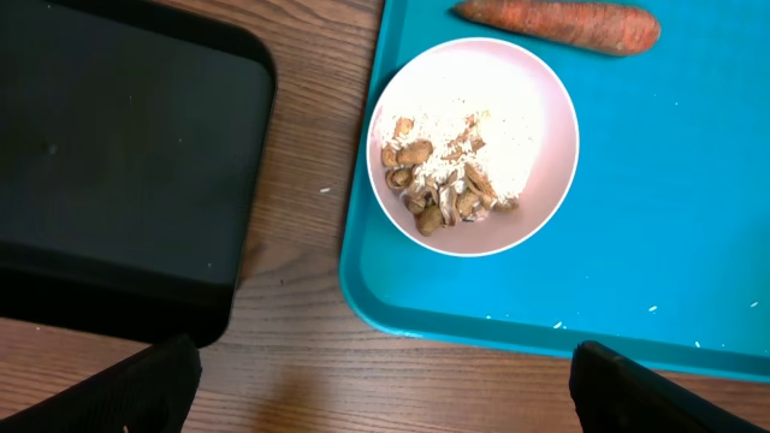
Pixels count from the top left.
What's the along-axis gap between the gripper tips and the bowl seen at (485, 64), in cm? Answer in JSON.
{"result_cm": 16.3}
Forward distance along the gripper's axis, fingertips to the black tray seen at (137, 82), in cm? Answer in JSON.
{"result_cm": 17.3}
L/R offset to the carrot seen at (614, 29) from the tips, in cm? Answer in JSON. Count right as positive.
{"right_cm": 13.6}
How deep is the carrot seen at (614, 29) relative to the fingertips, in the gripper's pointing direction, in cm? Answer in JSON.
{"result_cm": 18.5}
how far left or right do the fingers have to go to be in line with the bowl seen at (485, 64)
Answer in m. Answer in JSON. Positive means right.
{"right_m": 0.056}
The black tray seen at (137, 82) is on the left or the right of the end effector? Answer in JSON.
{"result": "left"}
